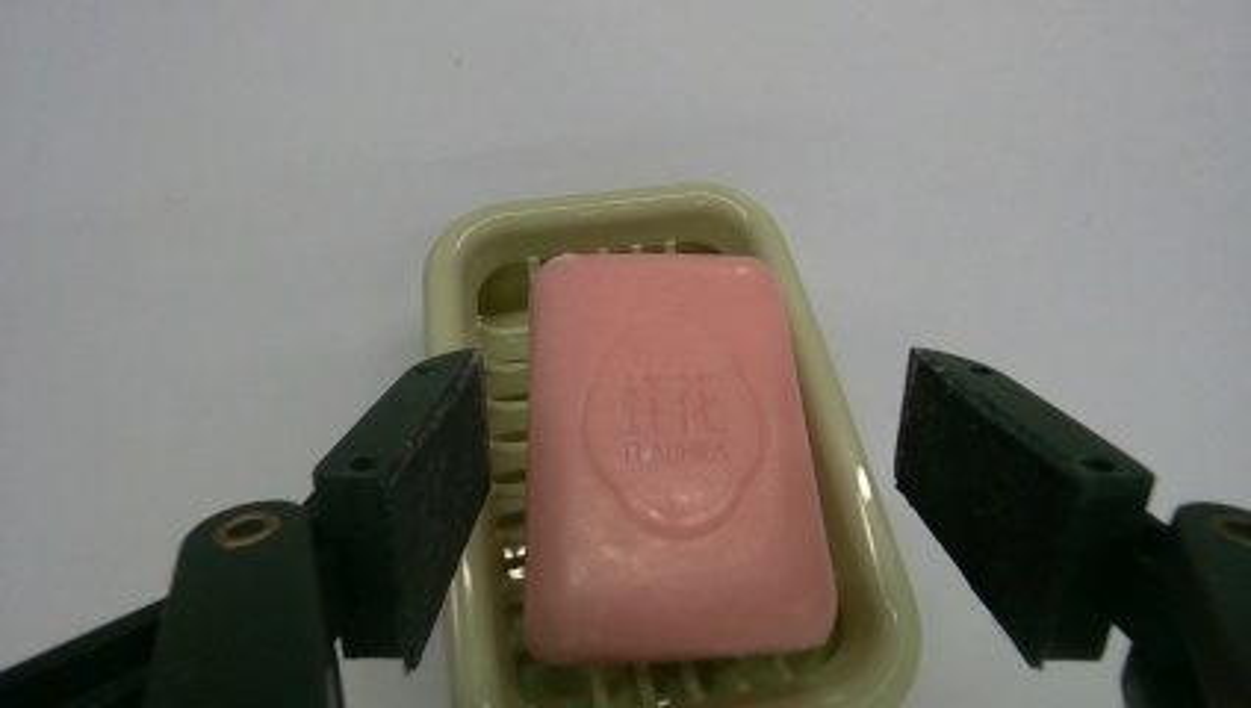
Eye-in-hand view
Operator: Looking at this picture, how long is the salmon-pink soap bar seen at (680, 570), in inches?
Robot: 3 in or so.
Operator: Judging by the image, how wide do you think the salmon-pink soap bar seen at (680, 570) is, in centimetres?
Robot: The salmon-pink soap bar seen at (680, 570): about 5 cm.
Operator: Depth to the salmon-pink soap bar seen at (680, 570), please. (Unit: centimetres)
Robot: I'd estimate 10 cm.
